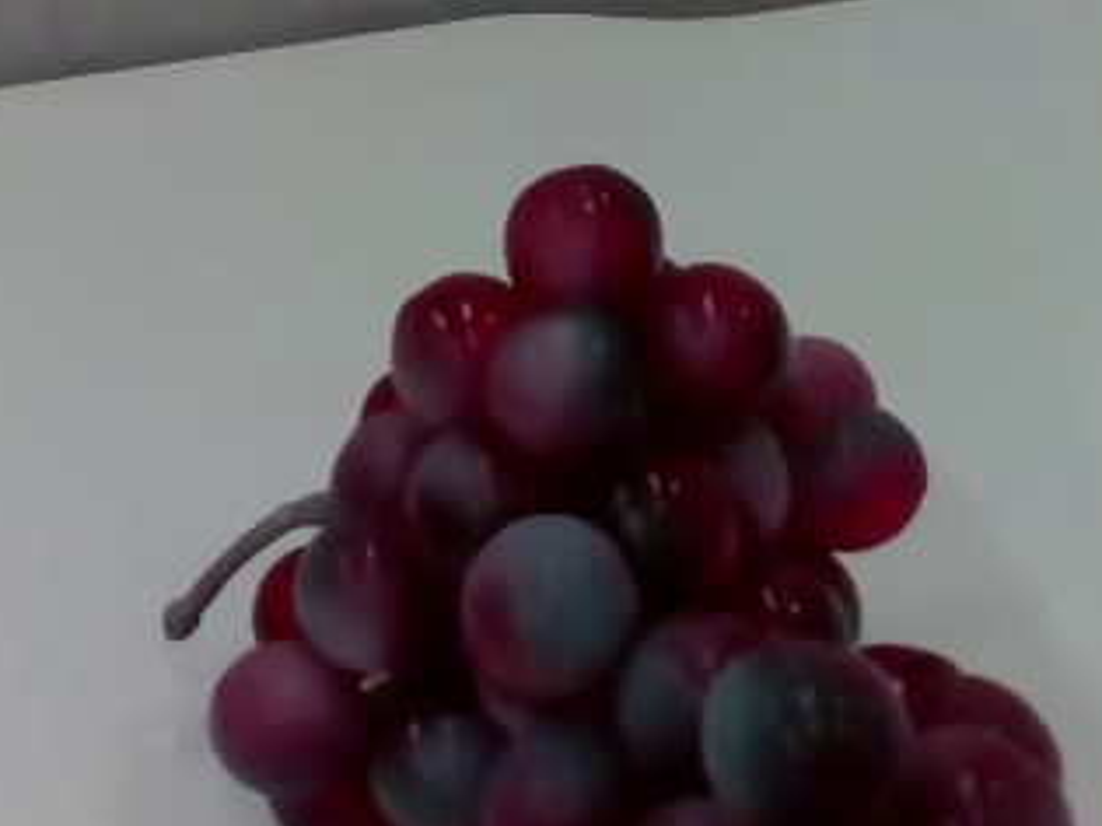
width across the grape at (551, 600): 1.7 cm
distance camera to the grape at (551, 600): 21.4 cm
